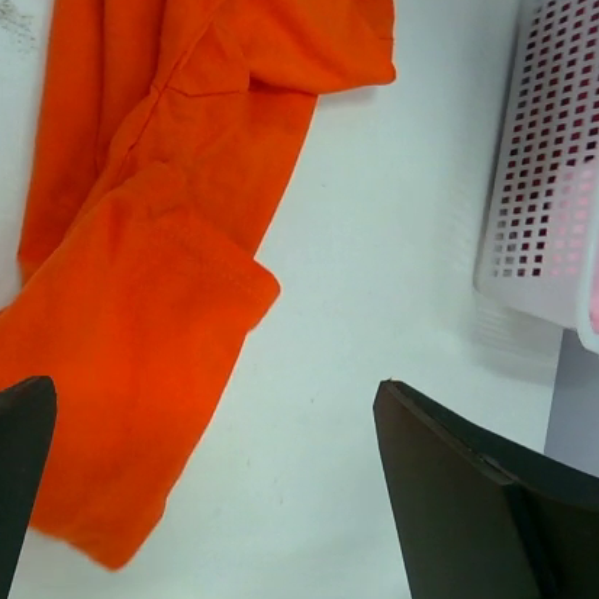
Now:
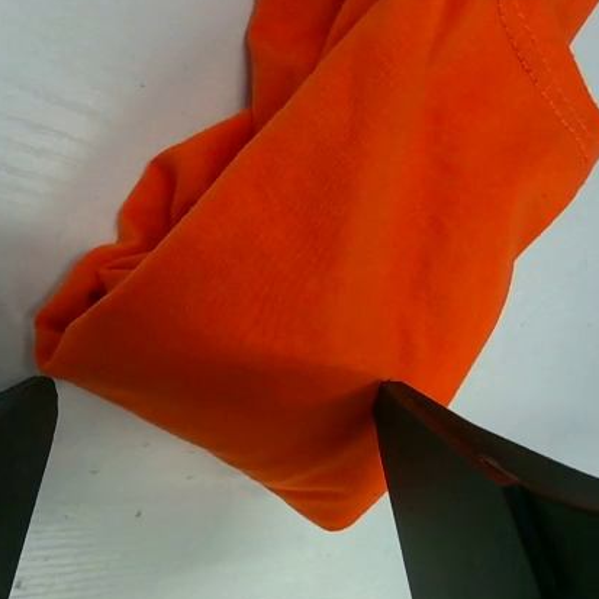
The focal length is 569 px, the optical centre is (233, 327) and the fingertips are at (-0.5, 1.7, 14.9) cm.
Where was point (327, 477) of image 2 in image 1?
[89, 527]
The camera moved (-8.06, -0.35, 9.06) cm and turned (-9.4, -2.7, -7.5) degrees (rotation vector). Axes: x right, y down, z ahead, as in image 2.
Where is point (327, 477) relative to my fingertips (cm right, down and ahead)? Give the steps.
Same point in image 1: (89, 527)
Lens distortion: small
Corrected for the turn = (89, 527) rotated by (9.4, 2.7, 7.5) degrees = (105, 408)
Parallax in x = 105 - 327 = -222 px
Pixels from centre = 105 - 233 = -128 px
Depth = (focal length · move right - pixels from centre · move ahead) / parallax = (569 · (-8.06) - (-128) · 9.06) / (-222) = (-4586.14 - (-1159.68)) / (-222) = -3426.46 / (-222) = 15.4 cm
Right of the camera = (x - centre x) · depth / focal length = (327 - 233) · 15.4 / 569 = 2.5 cm
Down from the camera = (y - centre y) · depth / focal length = (477 - 327) · 15.4 / 569 = 4.1 cm
From the fingertips = (right, down, depth) - fingertips = (2.5, 4.1, 15.4) - (-0.5, 1.7, 14.9) = (3.0, 2.4, 0.5) cm
Between the fingers? no
